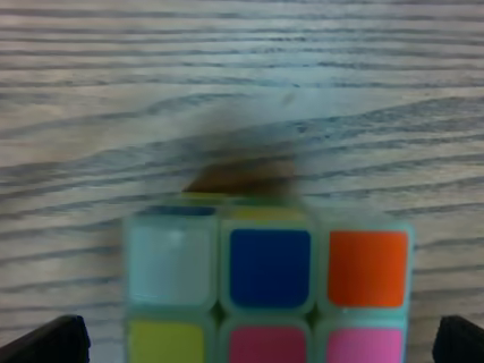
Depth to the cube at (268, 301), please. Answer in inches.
3 inches

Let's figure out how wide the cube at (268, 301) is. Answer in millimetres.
15 millimetres

